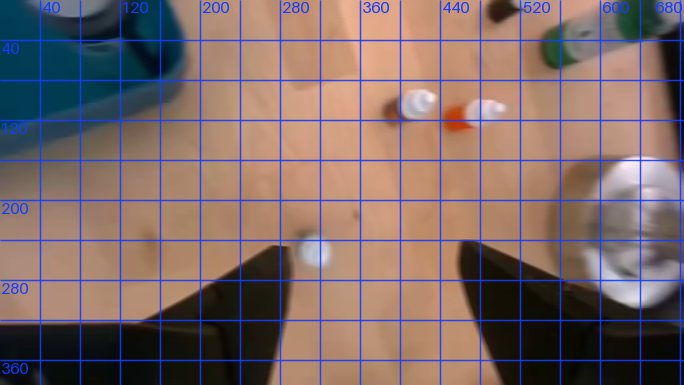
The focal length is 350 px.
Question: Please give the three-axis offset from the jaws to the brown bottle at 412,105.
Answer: Right: 3.0 cm, up: 3.2 cm, forward: 12.3 cm.

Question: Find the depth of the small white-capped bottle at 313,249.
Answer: Approx. 20.5 cm.

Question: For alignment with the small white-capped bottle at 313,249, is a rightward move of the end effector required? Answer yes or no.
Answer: No.

